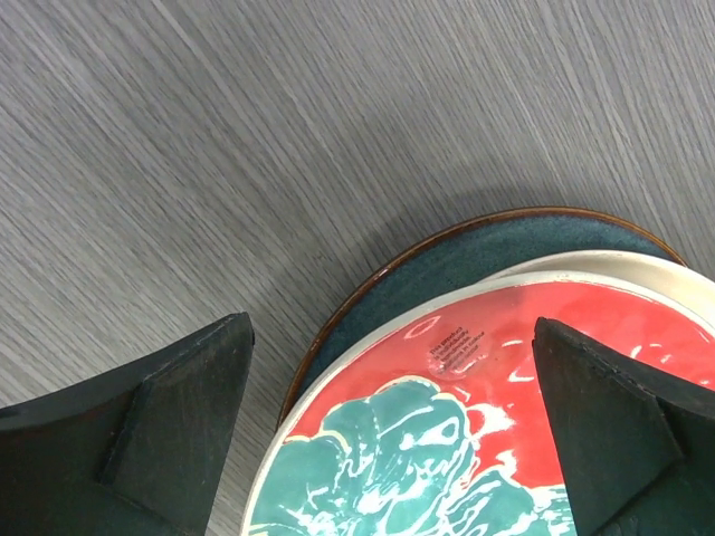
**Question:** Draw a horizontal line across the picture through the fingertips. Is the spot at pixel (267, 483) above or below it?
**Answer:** Below.

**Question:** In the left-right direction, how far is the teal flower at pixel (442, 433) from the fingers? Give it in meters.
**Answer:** Right by 0.019 m.

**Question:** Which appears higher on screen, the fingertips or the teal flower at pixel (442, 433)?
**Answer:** The fingertips.

